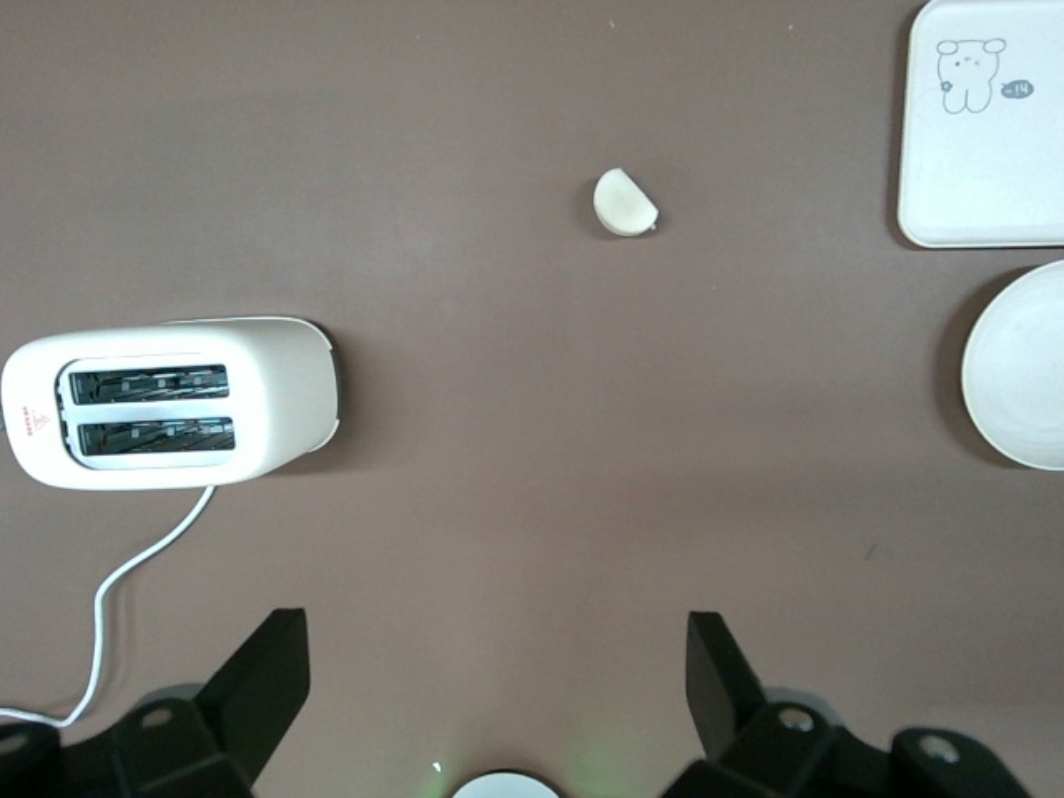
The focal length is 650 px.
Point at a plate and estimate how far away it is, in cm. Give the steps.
Location: (1014, 353)
Opposite edges: (1012, 283), (1012, 458)
Size in pixels = 458 - 283 = 175 px
Physical size: about 16.7 cm
Distance from the camera = focal length * physical size / size in pixels = 650 * 16.7 / 175 = 62.0 cm
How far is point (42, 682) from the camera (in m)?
0.72
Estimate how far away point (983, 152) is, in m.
0.59
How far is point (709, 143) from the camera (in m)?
0.60
